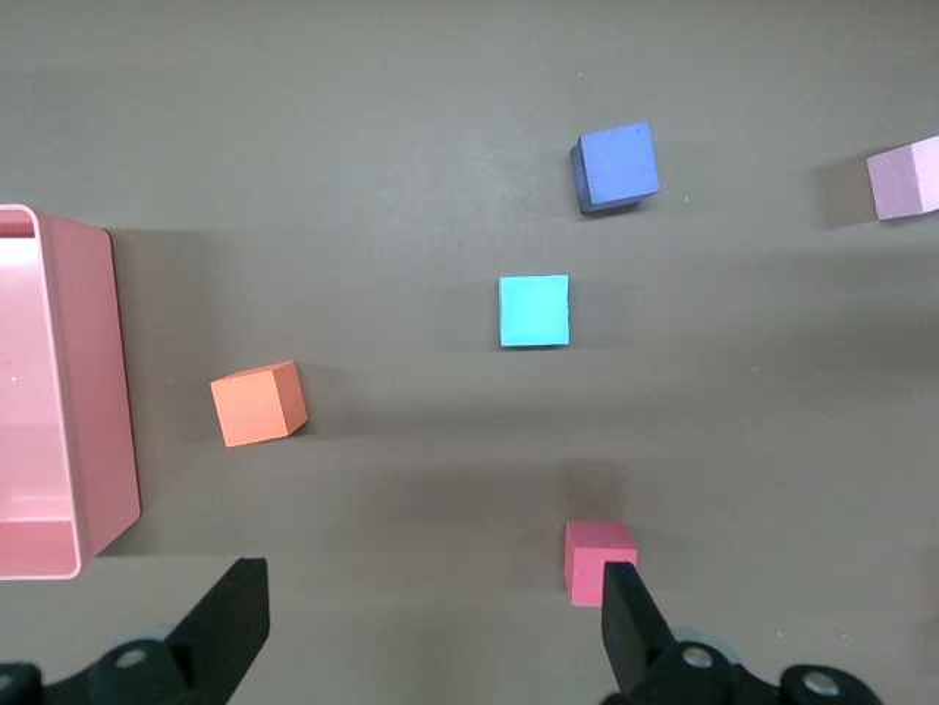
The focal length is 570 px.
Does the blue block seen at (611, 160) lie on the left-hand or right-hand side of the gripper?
Right
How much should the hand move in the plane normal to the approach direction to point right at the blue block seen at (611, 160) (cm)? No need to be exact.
13 centimetres to the right, 20 centimetres up
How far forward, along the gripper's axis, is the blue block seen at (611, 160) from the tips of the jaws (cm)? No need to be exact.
Around 33 centimetres
